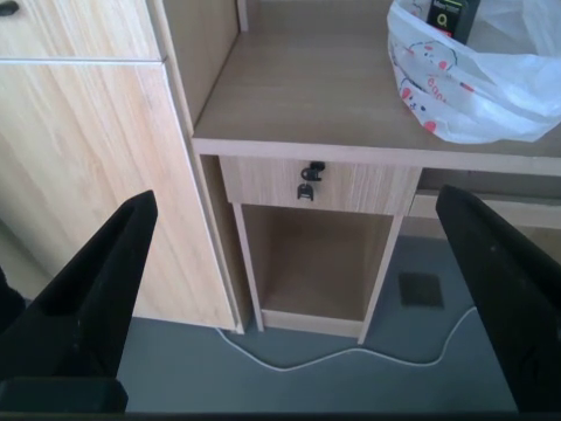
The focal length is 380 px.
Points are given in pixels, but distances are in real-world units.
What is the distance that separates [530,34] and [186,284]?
76.2 centimetres

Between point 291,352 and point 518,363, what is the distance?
101.2 cm

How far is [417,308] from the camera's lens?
1.105 m

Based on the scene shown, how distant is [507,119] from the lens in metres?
0.449

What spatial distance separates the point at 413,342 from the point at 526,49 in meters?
0.759

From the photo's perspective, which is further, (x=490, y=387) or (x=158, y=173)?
(x=490, y=387)

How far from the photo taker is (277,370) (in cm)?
101.5

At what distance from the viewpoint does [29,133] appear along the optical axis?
0.564 meters

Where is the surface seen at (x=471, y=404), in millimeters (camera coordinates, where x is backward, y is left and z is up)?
(-962, -471, -479)

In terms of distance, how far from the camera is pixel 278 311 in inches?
39.00

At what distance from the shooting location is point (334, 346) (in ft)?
3.446

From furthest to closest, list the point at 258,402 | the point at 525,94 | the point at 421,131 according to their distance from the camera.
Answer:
the point at 258,402, the point at 421,131, the point at 525,94

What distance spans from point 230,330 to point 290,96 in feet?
2.325

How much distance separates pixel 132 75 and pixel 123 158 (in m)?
0.152

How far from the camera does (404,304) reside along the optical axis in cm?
111.3

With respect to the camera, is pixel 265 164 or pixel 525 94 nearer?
pixel 525 94

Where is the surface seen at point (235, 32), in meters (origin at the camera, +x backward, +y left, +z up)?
(-0.714, 0.084, 0.329)

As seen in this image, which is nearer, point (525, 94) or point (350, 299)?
point (525, 94)

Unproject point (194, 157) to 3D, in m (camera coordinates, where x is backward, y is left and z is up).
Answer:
(-0.573, 0.129, 0.078)

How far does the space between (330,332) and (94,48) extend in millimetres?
873

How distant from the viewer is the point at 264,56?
67.1cm

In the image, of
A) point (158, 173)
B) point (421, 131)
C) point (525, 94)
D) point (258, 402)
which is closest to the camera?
point (525, 94)

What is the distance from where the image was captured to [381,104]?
571 millimetres
